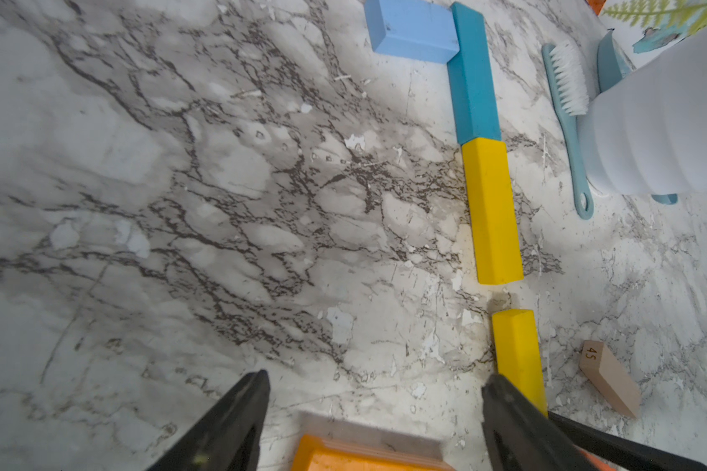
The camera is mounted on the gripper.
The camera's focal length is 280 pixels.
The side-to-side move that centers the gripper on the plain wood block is 0.194 metres right.
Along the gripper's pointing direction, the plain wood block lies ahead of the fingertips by 0.090 metres.
